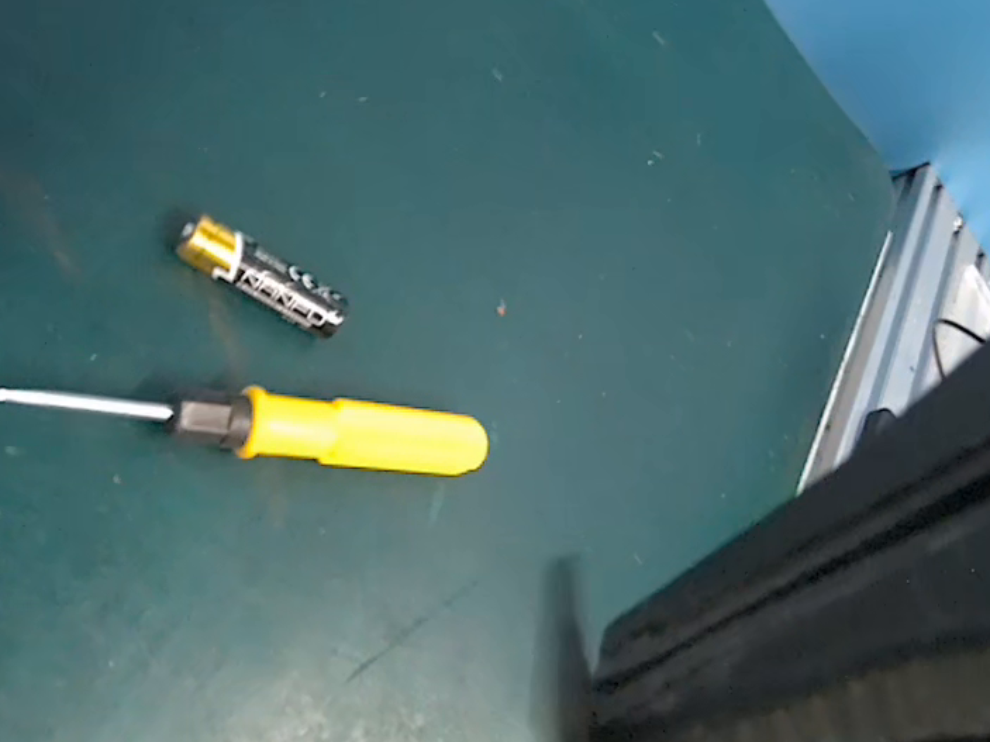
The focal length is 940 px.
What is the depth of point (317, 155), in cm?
30.2
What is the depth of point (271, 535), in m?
0.261
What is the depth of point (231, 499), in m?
0.255
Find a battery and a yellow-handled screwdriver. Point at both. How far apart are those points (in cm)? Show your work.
Battery: pixel (282, 287), depth ≈ 27.5 cm
Yellow-handled screwdriver: pixel (254, 423), depth ≈ 25.0 cm
Gap across the image ≈ 3.4 cm
Depth gap = 27.5 - 25.0 = 2.5 cm
Total distance = sqrt(gap across the image^2 + depth gap^2) = sqrt(3.4^2 + 2.5^2) = 4.2 cm
